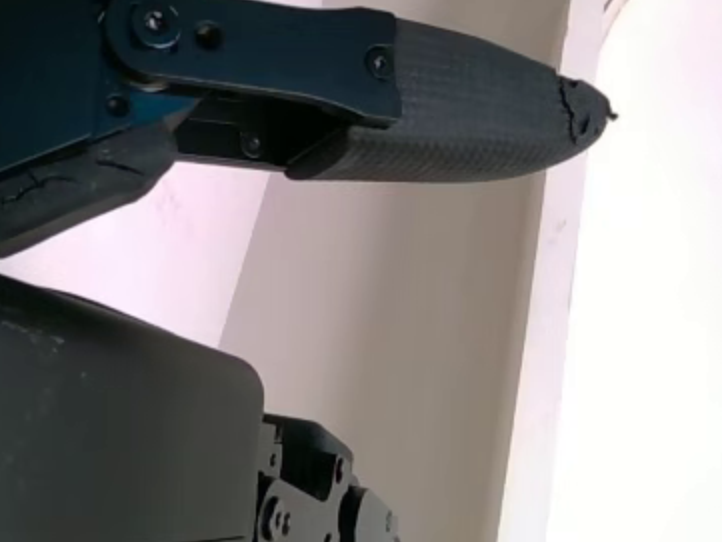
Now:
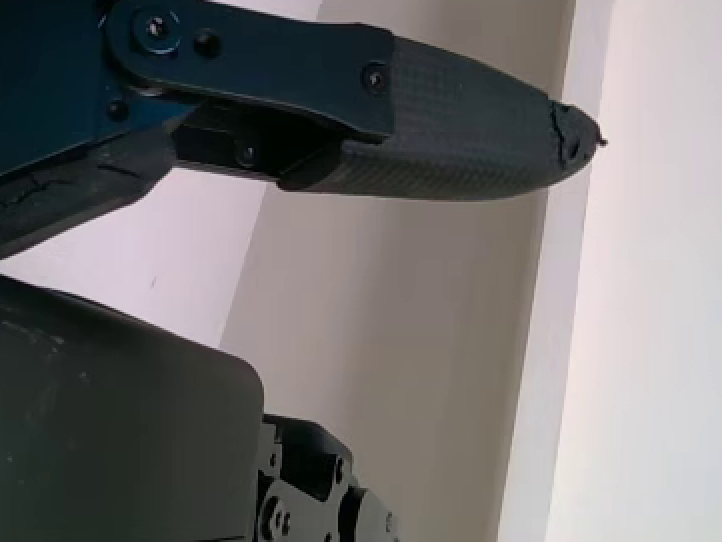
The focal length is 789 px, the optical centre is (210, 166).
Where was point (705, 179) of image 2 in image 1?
[690, 248]
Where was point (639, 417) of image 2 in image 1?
[627, 498]
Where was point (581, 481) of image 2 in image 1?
out of view
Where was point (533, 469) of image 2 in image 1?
out of view
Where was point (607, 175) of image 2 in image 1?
[591, 241]
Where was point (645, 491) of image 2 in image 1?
out of view
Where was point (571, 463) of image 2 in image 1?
out of view
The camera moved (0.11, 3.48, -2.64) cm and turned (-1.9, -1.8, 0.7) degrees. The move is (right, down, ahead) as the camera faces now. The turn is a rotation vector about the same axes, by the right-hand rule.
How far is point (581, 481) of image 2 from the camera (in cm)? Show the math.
In image 1: out of view, so can't triangulate
Depth: about 67.3 cm
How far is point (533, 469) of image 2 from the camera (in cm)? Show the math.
In image 1: out of view, so can't triangulate
Depth: about 60.8 cm
